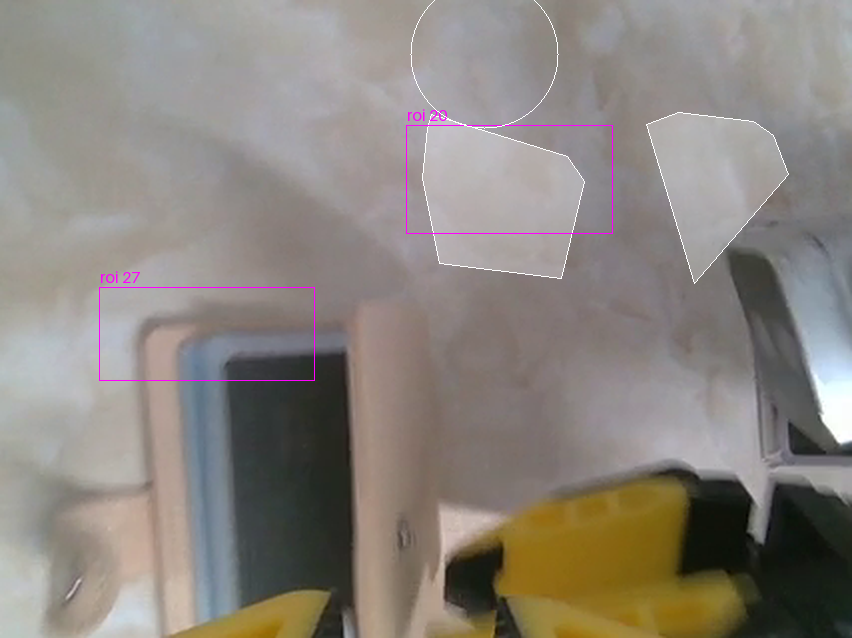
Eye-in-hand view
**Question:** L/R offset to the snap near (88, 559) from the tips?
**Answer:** 7.9 centimeters to the left.

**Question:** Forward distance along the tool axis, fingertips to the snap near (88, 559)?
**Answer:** Approximately 7.6 centimeters.

